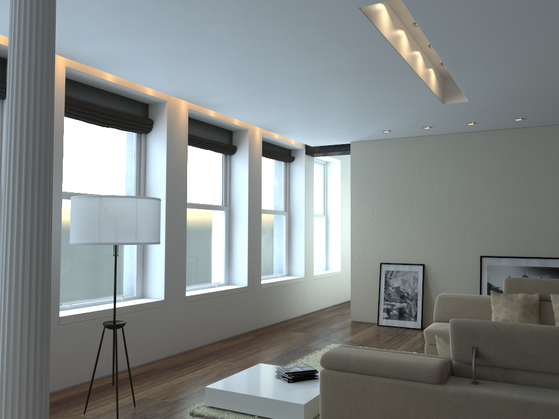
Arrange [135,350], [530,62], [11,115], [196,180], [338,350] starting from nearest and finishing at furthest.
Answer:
[11,115] < [338,350] < [530,62] < [135,350] < [196,180]

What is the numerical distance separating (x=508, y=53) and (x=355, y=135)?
3.82 m

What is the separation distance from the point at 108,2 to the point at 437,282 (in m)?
6.28

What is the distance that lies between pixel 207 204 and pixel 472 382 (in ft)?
16.4

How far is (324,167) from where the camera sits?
11.1 metres

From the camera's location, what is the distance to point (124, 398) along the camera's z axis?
4542mm

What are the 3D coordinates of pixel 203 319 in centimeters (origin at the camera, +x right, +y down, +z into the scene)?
(-98, 141, 666)

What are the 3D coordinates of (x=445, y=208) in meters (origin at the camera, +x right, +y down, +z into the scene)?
(2.54, -0.01, 7.99)

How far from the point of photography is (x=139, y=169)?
6.21m

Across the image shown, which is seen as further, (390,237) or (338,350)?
(390,237)

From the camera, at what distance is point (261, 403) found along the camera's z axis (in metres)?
4.02

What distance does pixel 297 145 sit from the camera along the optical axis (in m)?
9.20

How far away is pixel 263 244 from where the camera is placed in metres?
8.73

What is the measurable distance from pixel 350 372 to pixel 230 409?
138 cm

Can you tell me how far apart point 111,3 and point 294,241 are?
646 centimetres

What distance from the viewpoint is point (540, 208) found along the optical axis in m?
7.38

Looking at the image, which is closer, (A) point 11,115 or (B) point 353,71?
(A) point 11,115

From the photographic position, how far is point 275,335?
7395 mm

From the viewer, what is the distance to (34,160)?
6.03 ft

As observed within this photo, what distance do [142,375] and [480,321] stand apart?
3.55 metres

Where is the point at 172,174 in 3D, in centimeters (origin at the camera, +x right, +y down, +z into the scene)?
(-127, -41, 618)

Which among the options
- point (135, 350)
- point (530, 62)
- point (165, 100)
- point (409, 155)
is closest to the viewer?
point (530, 62)

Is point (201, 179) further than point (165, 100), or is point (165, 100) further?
point (201, 179)
